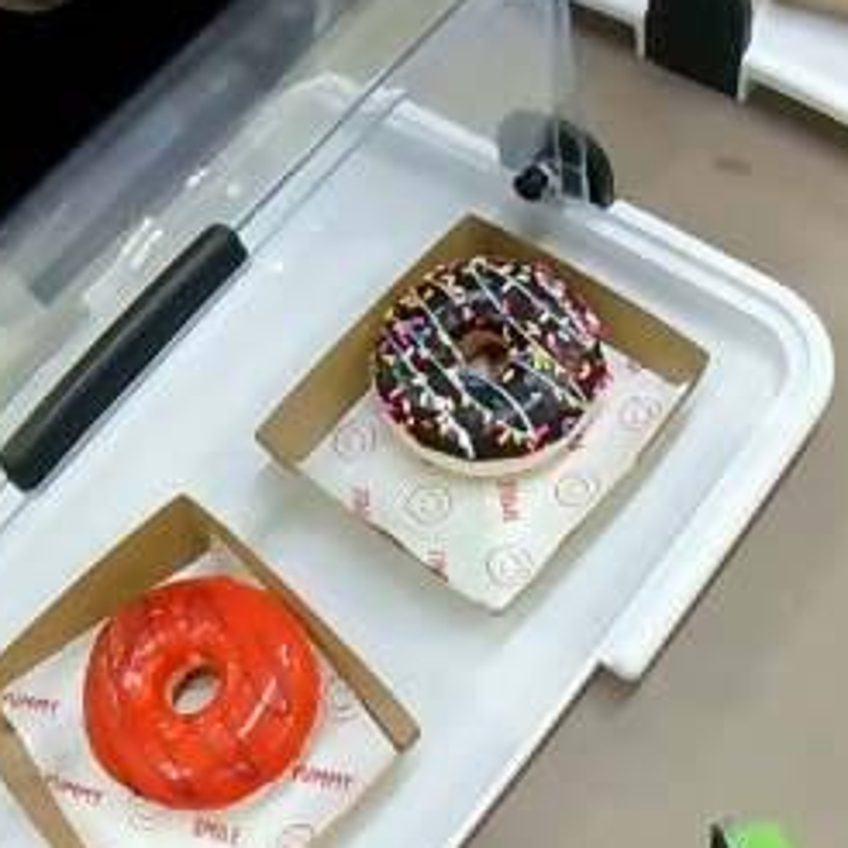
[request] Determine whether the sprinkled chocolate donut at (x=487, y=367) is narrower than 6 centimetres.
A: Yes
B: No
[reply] B
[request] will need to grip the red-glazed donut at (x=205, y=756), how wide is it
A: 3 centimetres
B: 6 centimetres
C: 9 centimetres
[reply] C
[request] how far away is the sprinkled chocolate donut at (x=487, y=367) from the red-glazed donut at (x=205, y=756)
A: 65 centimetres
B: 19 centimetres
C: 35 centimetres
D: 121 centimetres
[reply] B
